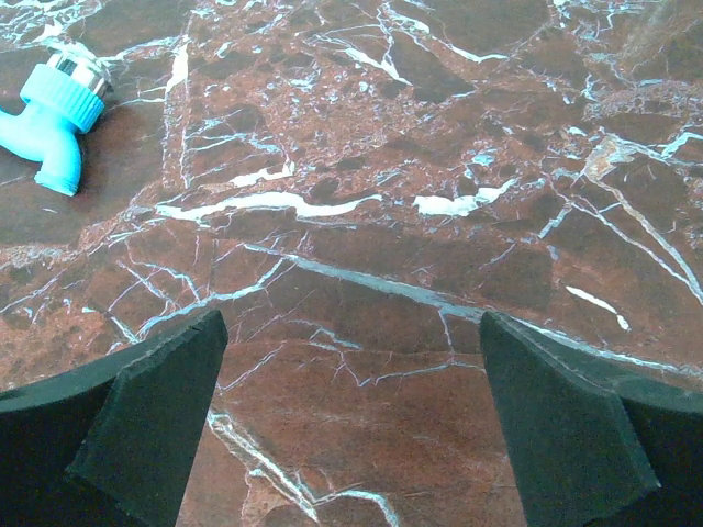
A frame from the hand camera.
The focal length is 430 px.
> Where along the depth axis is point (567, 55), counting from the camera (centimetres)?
26.6 cm.
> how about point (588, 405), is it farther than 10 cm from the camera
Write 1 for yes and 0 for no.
0
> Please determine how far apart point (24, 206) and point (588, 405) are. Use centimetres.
Close to 29.7 cm.
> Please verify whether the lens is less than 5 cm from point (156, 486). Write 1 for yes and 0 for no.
0
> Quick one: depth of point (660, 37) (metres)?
0.267 m or so.
